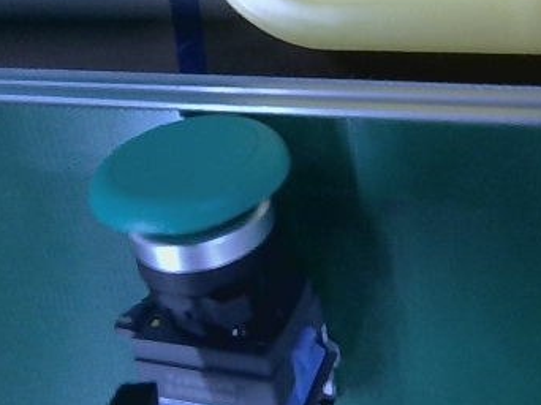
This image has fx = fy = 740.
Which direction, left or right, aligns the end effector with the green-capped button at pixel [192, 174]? left
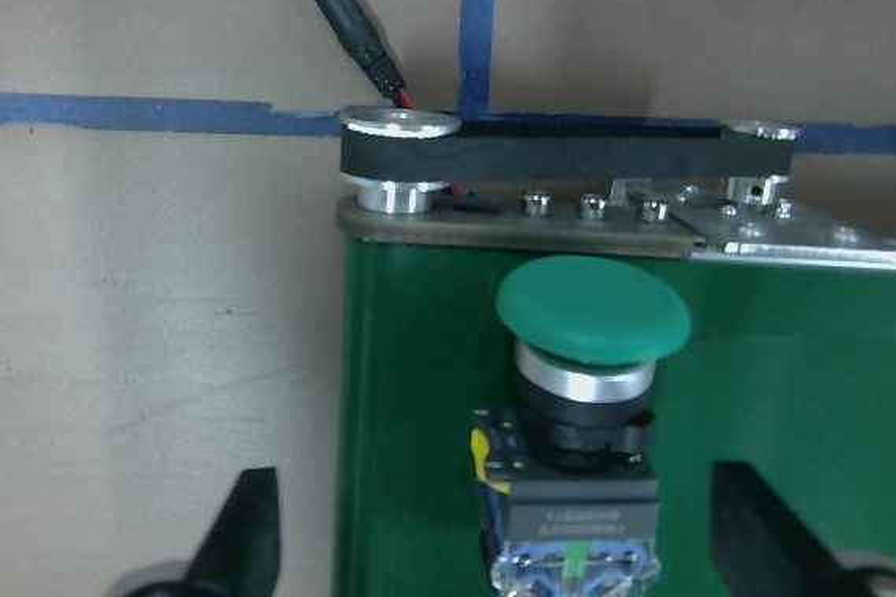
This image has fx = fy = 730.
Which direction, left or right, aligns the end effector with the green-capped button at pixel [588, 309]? right
